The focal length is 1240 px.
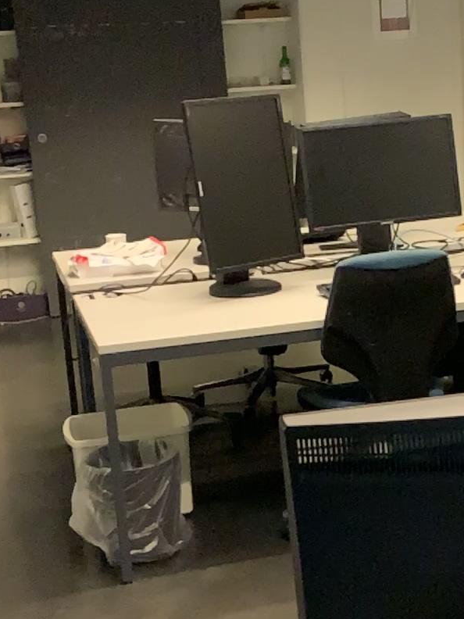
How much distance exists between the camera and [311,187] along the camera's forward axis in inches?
181

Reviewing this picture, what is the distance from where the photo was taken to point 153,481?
12.2 ft

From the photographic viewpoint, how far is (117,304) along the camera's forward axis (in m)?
4.05

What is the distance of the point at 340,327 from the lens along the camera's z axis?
3.54 metres

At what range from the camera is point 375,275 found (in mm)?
3561

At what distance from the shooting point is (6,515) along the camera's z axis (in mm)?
4307

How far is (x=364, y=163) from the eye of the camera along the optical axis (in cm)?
434

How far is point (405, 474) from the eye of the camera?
1.14 meters

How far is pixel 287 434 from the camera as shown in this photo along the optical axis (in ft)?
3.82
